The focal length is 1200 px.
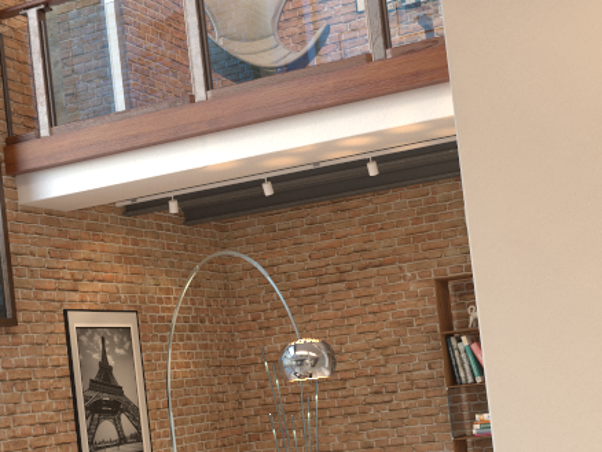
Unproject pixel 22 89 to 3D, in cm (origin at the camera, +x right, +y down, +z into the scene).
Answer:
(-182, -88, 797)

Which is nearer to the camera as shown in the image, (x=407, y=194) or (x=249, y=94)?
(x=249, y=94)

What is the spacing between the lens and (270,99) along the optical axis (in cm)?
713

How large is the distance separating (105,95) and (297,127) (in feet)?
4.45

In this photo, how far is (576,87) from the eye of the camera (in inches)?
102

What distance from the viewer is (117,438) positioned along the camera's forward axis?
334 inches

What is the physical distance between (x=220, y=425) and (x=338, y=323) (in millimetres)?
1311

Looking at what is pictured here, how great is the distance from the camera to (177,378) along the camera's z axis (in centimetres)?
943

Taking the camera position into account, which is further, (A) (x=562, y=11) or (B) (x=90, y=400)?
(B) (x=90, y=400)

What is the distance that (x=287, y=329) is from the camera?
1025 cm

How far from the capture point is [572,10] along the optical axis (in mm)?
2602

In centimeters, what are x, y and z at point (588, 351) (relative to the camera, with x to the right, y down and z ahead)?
(61, 27, 252)

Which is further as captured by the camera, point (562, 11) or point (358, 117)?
point (358, 117)

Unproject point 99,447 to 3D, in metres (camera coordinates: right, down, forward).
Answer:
(-1.41, 1.54, 8.26)

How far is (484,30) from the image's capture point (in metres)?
2.68

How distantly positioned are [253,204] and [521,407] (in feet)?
23.7

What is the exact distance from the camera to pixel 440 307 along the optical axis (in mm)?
9337

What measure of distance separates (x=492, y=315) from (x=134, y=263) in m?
6.73

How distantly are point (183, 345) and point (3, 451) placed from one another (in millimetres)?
2459

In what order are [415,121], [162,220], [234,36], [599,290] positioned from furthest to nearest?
[162,220] > [234,36] > [415,121] > [599,290]

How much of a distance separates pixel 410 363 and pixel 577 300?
7.30 metres

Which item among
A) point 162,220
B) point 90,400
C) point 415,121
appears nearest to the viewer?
point 415,121

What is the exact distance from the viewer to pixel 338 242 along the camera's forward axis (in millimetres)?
10119
